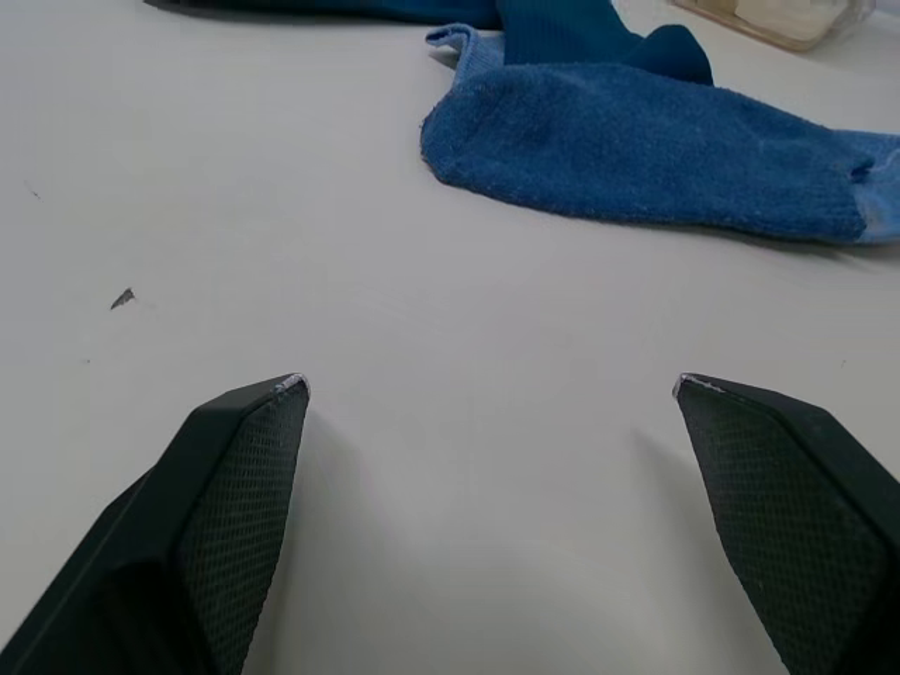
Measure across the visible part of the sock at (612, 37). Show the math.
True size ≈ 8.6 cm
Edges: (504, 26), (700, 46)
Apparent size = √((700 − 504)² + (46 − 26)²) = 197 px
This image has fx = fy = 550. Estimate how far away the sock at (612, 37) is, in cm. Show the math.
Distance from the camera = focal length × true size ÷ apparent size = 550 × 8.6 ÷ 197 = 24.0 cm
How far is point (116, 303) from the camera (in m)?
0.12
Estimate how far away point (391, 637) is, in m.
0.09
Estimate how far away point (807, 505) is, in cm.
6.7
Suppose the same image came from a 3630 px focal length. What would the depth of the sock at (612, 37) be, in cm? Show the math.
Distance from the camera = focal length × true size ÷ apparent size = 3630 × 8.6 ÷ 197 = 158.5 cm
